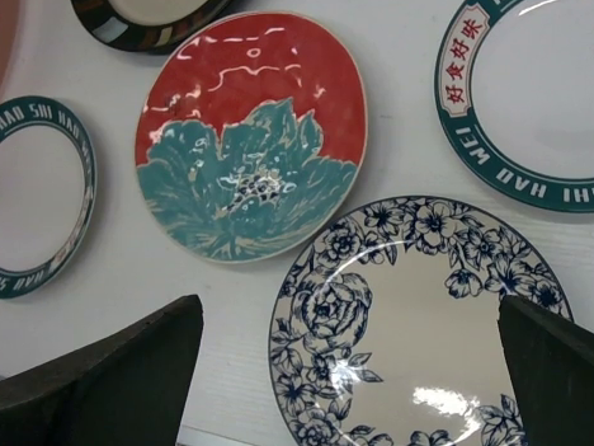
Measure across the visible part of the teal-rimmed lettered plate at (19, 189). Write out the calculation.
Real size ~ 19.7 cm
Opposite edges: (19, 98), (19, 295)
Size in the image = 295 - 98 = 197 px
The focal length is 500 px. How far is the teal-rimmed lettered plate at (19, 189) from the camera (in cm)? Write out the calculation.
Distance = focal length * real size / size in the image = 500 * 19.7 / 197 = 50.0 cm
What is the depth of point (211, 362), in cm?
41.2
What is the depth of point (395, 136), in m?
0.39
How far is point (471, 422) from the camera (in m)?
0.34
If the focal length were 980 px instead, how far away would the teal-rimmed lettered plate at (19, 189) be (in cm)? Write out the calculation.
Distance = focal length * real size / size in the image = 980 * 19.7 / 197 = 98.0 cm
